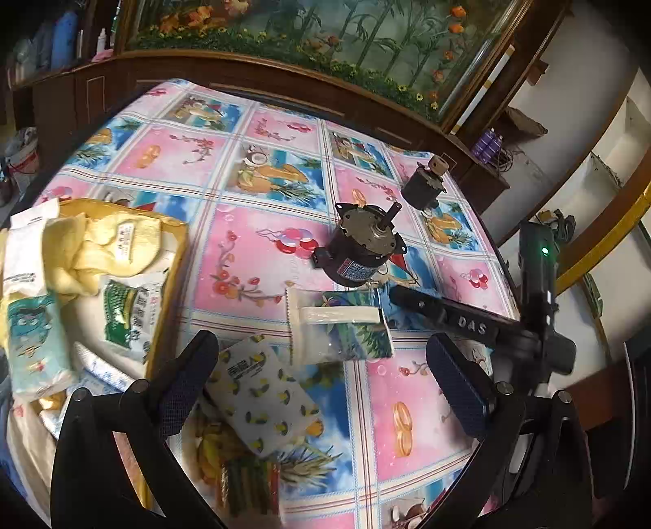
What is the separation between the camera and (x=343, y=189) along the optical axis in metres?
0.341

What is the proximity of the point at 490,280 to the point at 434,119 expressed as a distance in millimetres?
1169

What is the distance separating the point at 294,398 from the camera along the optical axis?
144 millimetres

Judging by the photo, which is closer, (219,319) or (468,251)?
(219,319)

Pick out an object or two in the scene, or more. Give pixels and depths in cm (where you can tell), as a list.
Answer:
- yellow box (171, 293): 14.0 cm
- dark motor (362, 248): 20.1 cm
- striped packet (248, 484)
- clear flat packet (338, 330)

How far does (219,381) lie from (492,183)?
1.668 meters

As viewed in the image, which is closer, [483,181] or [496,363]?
[496,363]

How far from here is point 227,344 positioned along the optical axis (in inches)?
6.75

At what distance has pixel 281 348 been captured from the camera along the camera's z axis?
18.5cm

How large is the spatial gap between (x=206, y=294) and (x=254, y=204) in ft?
0.388

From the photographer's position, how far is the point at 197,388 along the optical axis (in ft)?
0.272

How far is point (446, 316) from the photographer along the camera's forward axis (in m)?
0.160

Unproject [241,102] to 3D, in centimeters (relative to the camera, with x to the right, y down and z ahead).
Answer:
(-16.2, -32.5, 40.4)

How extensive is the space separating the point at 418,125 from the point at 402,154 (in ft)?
2.645

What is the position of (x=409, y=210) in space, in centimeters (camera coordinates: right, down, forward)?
(14.2, -9.1, 38.4)

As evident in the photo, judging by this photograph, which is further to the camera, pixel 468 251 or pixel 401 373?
pixel 468 251

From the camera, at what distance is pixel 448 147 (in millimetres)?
1157

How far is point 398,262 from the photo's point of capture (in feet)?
0.971
